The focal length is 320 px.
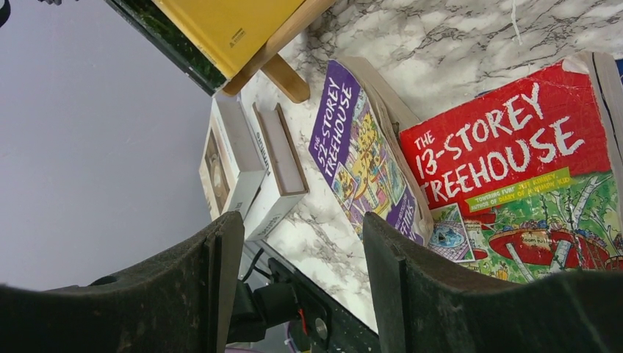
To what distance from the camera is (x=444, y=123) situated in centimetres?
20.8

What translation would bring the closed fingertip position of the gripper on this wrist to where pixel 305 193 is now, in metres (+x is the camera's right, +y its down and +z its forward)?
(-0.006, 0.002, 0.307)

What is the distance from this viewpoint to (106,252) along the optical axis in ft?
2.04

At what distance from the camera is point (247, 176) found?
0.47m

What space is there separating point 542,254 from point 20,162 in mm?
722

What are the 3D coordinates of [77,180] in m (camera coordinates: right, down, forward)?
(-0.433, 0.004, 0.579)

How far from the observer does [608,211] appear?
133 millimetres

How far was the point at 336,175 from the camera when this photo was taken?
353 mm

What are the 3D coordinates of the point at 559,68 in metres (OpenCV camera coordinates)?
(0.110, -0.049, 0.141)

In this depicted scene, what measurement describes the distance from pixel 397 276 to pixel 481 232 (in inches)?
5.31

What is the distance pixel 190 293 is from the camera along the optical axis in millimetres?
86

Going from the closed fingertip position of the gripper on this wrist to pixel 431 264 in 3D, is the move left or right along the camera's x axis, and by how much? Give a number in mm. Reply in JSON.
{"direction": "right", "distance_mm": 36}

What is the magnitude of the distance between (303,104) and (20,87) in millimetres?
478

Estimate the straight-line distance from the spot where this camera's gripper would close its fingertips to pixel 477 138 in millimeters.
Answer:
117

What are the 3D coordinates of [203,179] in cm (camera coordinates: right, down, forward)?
(-22.4, 0.3, 65.0)

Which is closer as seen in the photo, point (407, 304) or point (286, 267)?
point (407, 304)

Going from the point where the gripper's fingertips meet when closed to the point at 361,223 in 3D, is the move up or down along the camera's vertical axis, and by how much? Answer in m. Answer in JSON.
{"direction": "down", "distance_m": 0.027}

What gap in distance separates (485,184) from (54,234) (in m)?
0.70

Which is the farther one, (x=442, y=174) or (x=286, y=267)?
(x=286, y=267)

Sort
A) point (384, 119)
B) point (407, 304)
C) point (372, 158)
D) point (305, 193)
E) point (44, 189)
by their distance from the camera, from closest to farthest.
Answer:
point (407, 304), point (384, 119), point (372, 158), point (305, 193), point (44, 189)

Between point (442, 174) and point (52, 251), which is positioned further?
point (52, 251)

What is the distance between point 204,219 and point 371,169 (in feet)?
1.73

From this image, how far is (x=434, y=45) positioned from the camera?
10.10 inches

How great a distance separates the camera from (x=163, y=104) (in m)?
0.63

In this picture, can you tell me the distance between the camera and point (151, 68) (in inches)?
24.13

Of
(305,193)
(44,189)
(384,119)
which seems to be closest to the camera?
(384,119)

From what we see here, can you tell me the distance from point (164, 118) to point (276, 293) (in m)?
0.41
